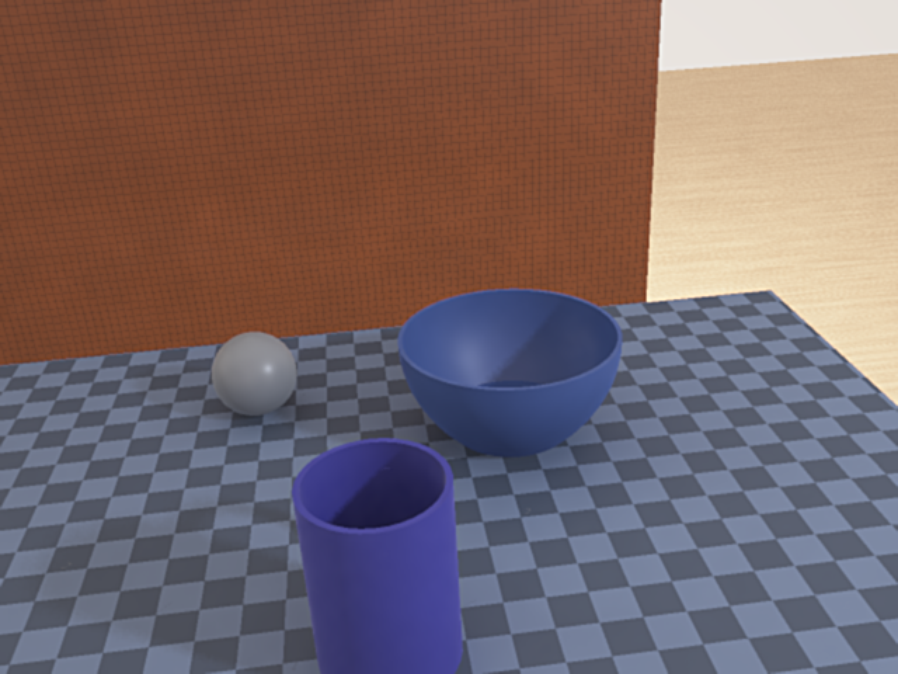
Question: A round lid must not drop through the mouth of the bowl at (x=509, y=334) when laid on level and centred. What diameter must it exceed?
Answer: 0.135 metres

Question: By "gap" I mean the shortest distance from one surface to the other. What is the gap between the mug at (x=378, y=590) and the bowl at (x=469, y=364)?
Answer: 0.069 metres

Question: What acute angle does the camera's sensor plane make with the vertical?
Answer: 27 deg

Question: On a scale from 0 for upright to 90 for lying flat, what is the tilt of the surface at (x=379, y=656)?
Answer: 0 deg

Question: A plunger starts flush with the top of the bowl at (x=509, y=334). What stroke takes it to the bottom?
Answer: 0.058 metres

